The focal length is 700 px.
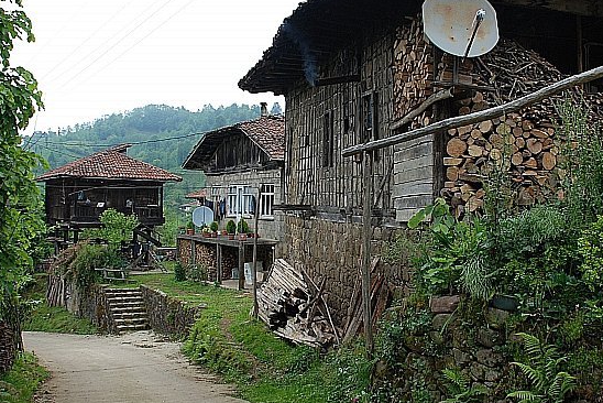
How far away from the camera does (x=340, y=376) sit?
8.71 meters

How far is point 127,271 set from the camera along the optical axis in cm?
2918

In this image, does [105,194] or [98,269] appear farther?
[105,194]

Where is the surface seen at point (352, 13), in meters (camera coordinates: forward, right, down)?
(10.42, 0.77, -2.82)

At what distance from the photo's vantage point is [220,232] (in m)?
27.0

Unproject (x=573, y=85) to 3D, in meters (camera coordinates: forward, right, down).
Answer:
(5.80, 2.33, -0.99)

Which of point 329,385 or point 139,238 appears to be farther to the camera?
point 139,238

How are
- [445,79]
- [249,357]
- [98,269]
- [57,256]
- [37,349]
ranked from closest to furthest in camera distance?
1. [445,79]
2. [249,357]
3. [37,349]
4. [98,269]
5. [57,256]

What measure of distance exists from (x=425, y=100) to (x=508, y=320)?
3642mm

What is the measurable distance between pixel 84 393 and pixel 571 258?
308 inches

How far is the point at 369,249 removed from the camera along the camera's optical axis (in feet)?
28.3

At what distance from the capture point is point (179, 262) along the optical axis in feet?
101

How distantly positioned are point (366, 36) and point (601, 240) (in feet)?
21.6

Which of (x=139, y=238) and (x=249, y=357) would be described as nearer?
(x=249, y=357)

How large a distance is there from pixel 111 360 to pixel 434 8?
441 inches

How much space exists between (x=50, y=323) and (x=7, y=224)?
67.5 feet

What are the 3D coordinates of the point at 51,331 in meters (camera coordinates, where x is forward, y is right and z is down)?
(26.32, -9.06, 4.73)

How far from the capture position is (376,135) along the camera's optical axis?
35.0 feet

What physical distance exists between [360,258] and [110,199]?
26.3 metres

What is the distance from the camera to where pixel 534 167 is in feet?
27.5

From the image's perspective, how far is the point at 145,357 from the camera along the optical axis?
1629cm

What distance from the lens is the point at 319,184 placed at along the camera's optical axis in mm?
13375

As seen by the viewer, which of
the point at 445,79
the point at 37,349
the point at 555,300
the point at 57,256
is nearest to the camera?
the point at 555,300
